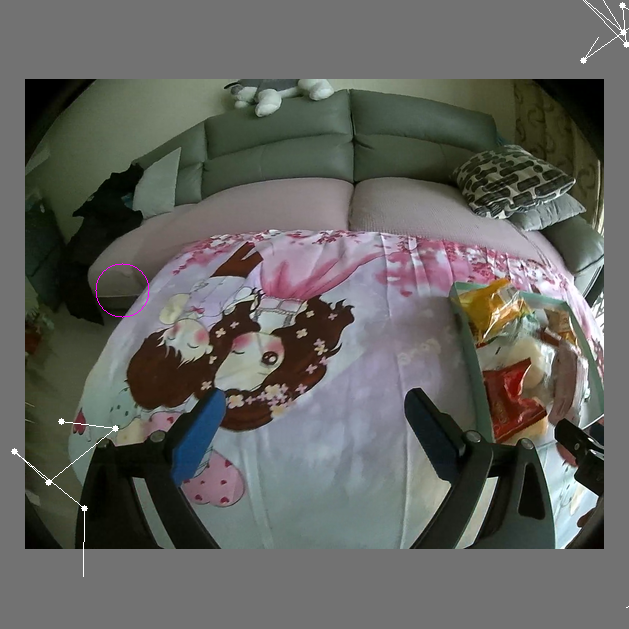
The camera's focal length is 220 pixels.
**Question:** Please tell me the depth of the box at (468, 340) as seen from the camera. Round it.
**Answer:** 20 centimeters

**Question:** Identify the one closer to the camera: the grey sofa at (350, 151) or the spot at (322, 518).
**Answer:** the spot at (322, 518)

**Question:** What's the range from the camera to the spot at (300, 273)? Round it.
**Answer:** 33 centimeters

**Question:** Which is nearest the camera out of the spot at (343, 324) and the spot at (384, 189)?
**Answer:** the spot at (343, 324)

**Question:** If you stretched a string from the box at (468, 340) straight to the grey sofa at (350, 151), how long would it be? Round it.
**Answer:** 93 centimeters

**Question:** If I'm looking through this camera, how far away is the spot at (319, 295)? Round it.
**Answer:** 29 centimeters

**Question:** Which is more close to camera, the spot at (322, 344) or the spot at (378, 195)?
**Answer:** the spot at (322, 344)

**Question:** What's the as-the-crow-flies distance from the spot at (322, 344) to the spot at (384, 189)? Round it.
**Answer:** 61 centimeters

